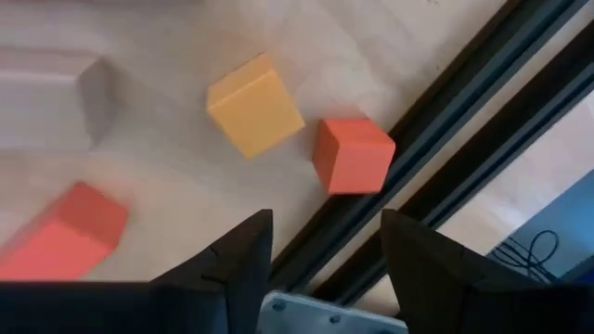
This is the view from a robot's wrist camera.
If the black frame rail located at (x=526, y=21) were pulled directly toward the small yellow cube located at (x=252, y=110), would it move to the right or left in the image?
left
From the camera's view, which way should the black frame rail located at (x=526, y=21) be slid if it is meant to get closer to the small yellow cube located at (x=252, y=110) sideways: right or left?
left
